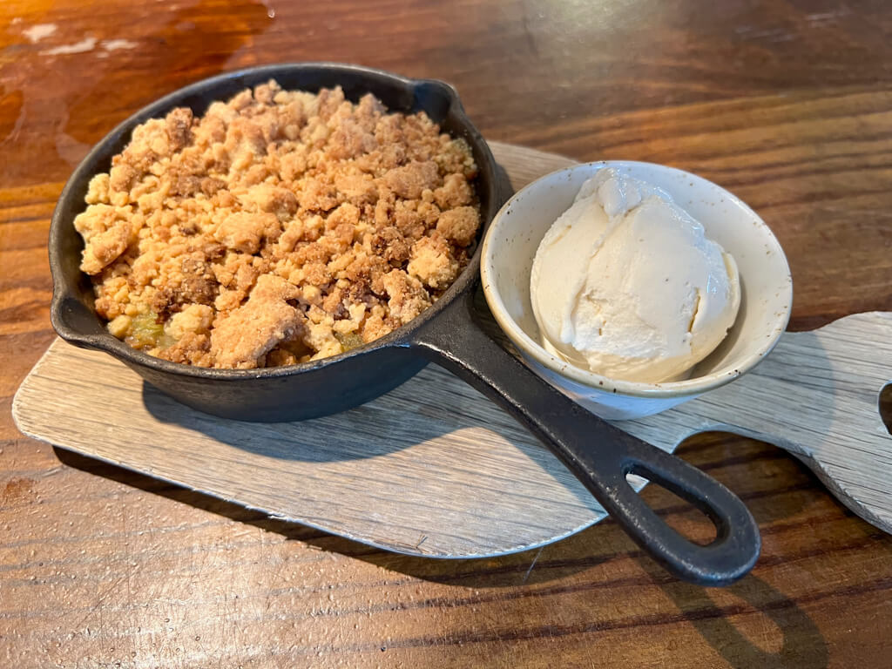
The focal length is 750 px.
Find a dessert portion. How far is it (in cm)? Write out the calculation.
Pixel: (277, 227)
Opposite edges: (81, 263), (474, 192)
Apparent size = sqrt((474 - 81)^2 + (263 - 192)^2) = 399 px
Actual size ≈ 14.5 cm
Distance from the camera = focal length * actual size / apparent size = 750 * 14.5 / 399 = 27.3 cm
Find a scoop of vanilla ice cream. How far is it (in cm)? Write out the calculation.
Pixel: (631, 284)
Opposite edges: (560, 216), (706, 355)
Apparent size = sqrt((706 - 560)^2 + (355 - 216)^2) = 202 px
Actual size ≈ 6.6 cm
Distance from the camera = focal length * actual size / apparent size = 750 * 6.6 / 202 = 24.5 cm
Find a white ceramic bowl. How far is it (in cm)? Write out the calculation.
Pixel: (716, 223)
Opposite edges: (481, 266), (791, 303)
Apparent size = sqrt((791 - 481)^2 + (303 - 266)^2) = 312 px
Actual size ≈ 10.6 cm
Distance from the camera = focal length * actual size / apparent size = 750 * 10.6 / 312 = 25.5 cm
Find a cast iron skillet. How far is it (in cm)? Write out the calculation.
Pixel: (408, 341)
Opposite edges: (81, 165), (755, 540)
Apparent size = sqrt((755 - 81)^2 + (540 - 165)^2) = 771 px
Actual size ≈ 24.0 cm
Distance from the camera = focal length * actual size / apparent size = 750 * 24.0 / 771 = 23.3 cm
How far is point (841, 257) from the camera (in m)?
0.32
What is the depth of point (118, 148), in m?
0.30
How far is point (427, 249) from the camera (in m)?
0.26
